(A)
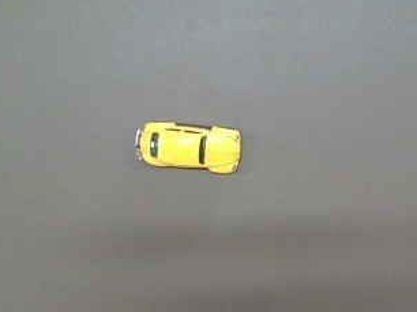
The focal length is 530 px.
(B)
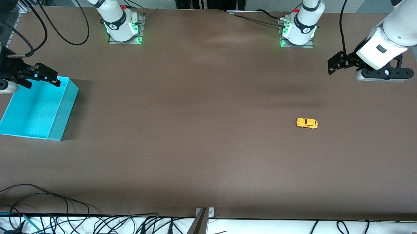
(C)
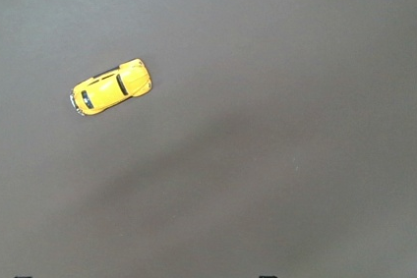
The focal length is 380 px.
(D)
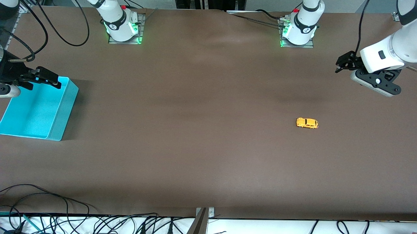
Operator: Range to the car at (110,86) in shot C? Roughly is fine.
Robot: About 19 inches.
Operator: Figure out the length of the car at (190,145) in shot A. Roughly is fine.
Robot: Approximately 4 inches.
